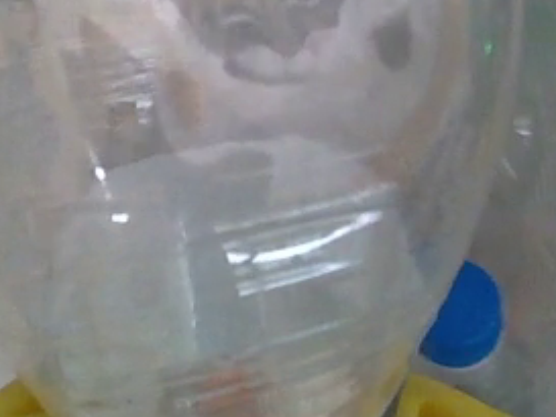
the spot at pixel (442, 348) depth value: 25.4 centimetres
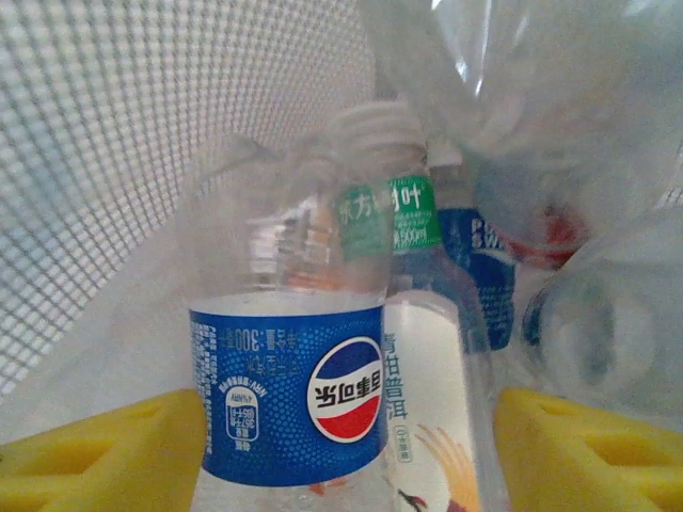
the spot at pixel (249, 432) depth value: 10.4 centimetres
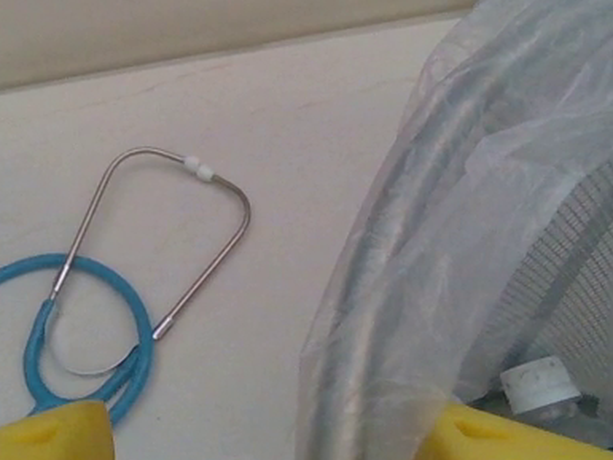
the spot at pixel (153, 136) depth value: 46.6 centimetres
